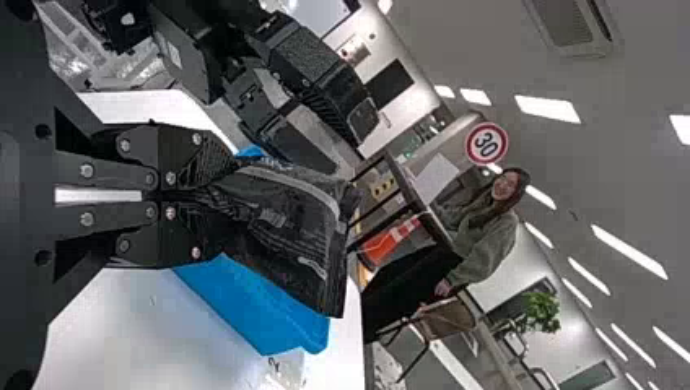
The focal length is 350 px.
Depth of point <267, 202> from the viewer in centimetres? Roughly is fine. Tell me briefly.
The camera is 17cm from point <267, 202>.

Checking: how far is point <69, 355> from my camera right now in centimetres? Roughly is fine. Tell me briefly.
Somewhere near 26cm.

Order point <292, 251> and point <353, 33> by distance to the camera: which is closest? Tell me briefly.
That would be point <292, 251>.

What's the z-distance of point <109, 330> from the camera in centimetres? Roughly is fine. Tell me briefly.
29cm.

what is distance between point <267, 202> and point <69, 355>
(Unit: centimetres) Roughly is fine. Tell me briefly.
About 22cm.

